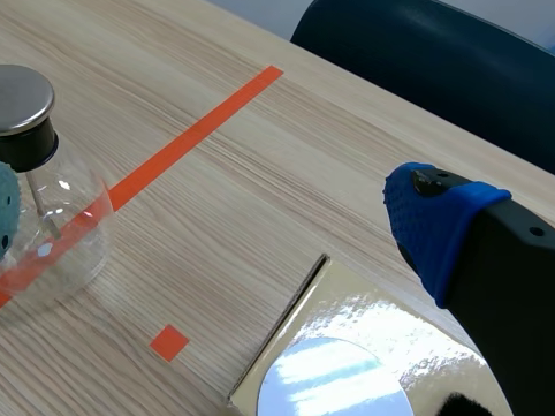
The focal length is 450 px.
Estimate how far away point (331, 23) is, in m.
0.594
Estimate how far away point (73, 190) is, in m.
0.279
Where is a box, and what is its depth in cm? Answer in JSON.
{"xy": [336, 304], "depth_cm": 23.9}
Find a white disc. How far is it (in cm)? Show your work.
Pixel: (328, 395)
Edge pixels: (259, 392), (404, 392)
Span in the image = 404 - 259 = 145 px
Real span: about 7.0 cm
Depth = focal length * real span / span in the image = 450 * 7.0 / 145 = 21.7 cm
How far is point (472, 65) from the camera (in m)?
0.537
